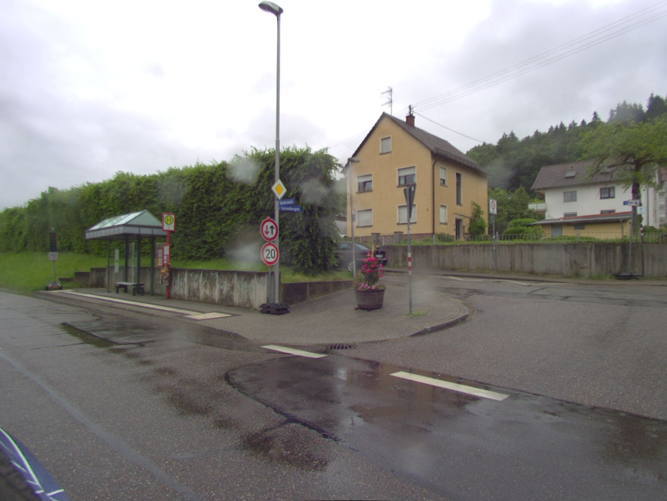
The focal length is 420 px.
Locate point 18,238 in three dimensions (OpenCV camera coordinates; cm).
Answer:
(-2800, -103, 3833)

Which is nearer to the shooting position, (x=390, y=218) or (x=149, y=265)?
(x=149, y=265)

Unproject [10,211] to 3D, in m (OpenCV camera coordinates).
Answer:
(-30.75, -3.60, 40.97)

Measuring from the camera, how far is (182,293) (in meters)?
14.6

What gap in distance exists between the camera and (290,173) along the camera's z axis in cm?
1306

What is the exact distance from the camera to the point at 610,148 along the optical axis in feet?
68.0

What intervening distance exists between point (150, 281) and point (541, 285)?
15.1m

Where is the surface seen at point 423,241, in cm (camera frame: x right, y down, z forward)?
(537, -54, 2459)

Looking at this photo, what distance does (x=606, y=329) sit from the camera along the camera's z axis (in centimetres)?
732

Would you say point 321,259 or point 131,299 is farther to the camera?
point 131,299

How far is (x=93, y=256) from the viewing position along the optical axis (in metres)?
26.3

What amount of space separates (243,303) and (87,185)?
65.1 ft

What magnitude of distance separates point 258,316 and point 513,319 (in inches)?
240

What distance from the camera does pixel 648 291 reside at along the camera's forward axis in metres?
12.1

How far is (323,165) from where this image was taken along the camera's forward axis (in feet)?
42.9

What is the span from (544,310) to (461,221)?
23795mm

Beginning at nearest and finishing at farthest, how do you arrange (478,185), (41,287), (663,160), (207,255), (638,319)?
(638,319)
(207,255)
(663,160)
(41,287)
(478,185)

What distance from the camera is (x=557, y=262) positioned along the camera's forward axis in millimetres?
16175

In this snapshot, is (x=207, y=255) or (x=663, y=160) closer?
(x=207, y=255)

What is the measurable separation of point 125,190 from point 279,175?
12398 millimetres

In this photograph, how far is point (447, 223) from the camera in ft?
100

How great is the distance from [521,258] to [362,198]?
17.6 meters

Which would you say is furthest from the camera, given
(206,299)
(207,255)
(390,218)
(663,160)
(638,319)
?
(390,218)
